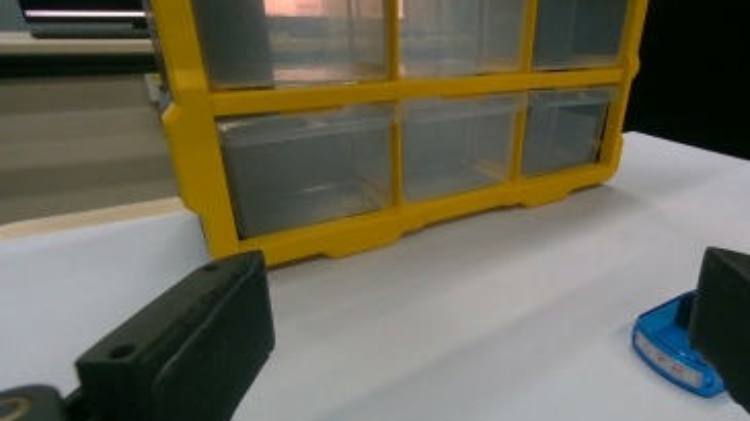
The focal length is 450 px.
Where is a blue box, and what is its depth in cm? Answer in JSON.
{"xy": [672, 348], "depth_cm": 22.6}
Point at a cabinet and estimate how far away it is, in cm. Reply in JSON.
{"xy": [409, 126], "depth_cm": 33.2}
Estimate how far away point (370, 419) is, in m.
0.20
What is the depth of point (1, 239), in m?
0.34
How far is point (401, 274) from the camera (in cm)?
31.4
